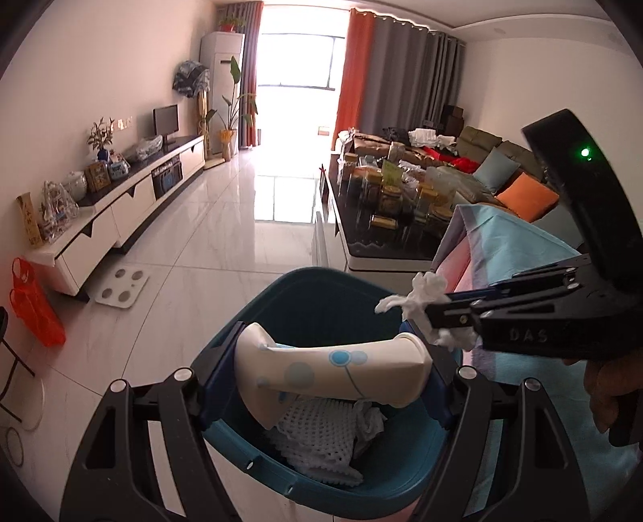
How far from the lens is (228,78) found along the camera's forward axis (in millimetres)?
2265

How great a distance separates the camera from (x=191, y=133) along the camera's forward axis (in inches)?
95.57

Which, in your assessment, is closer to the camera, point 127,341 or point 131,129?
point 127,341

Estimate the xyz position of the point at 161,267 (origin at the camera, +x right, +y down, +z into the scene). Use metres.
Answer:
(-0.890, 0.043, 1.149)

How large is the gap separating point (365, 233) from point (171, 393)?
32.73 inches

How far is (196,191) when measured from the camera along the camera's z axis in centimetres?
198.1

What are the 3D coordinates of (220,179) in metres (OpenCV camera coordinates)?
(-1.041, -0.813, 2.259)

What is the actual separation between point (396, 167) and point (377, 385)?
1.110 metres

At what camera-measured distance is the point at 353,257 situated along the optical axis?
735mm

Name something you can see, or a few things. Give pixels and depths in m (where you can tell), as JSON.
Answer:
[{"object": "crushed white paper cup", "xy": [334, 372], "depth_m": 0.084}, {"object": "orange bag", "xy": [34, 305]}, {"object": "teal trash bin", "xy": [317, 288], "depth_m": 0.251}, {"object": "white TV cabinet", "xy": [133, 209], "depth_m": 1.229}, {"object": "dark coffee table", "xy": [368, 245], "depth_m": 0.796}, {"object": "scale", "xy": [123, 287], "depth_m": 0.975}]

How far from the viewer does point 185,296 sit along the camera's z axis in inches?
40.31

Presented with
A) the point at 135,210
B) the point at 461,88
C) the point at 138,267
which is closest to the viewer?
the point at 138,267

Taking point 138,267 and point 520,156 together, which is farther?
point 520,156

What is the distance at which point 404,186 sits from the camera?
1.006m

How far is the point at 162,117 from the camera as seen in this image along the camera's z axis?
1.701 metres

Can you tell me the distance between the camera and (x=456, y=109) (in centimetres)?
268.2

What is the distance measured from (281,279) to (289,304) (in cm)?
2.8

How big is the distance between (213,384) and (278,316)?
0.170 metres
